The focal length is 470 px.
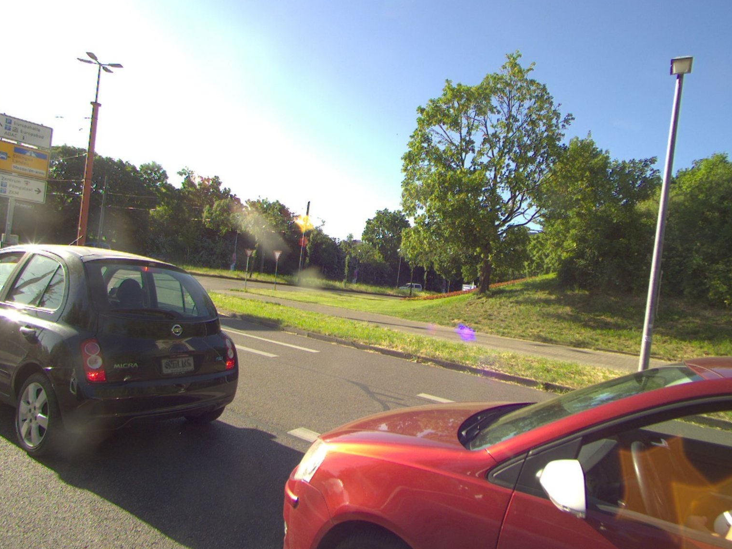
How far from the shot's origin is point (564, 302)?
2040 cm

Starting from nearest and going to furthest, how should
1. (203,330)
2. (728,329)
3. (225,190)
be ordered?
(203,330)
(728,329)
(225,190)

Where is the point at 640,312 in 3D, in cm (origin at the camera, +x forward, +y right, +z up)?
(1798, 1039, -141)

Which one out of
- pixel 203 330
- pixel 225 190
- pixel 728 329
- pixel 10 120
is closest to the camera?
pixel 203 330

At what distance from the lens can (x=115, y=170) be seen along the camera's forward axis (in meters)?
64.1

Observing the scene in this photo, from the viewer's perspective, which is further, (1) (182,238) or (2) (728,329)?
(1) (182,238)

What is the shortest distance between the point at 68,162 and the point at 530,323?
67.6 metres

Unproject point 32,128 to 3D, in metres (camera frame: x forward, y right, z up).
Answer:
(20.48, -14.30, 6.00)

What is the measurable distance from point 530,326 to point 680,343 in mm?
4994

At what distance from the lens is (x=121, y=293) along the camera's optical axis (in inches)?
183

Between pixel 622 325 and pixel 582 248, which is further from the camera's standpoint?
pixel 582 248

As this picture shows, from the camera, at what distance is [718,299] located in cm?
1715

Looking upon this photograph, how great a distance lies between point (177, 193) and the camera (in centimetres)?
7369

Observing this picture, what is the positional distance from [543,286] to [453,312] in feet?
15.1

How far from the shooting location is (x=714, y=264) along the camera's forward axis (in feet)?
59.6

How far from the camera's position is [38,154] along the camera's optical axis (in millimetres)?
20719

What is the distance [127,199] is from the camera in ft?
216

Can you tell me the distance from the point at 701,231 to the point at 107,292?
75.0ft

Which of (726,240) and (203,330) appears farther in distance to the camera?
(726,240)

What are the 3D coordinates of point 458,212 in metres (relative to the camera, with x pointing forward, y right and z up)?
(19.65, 3.84, 2.46)

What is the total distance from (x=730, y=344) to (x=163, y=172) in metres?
75.2

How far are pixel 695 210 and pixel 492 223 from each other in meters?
7.90

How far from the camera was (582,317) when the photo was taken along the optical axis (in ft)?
60.9
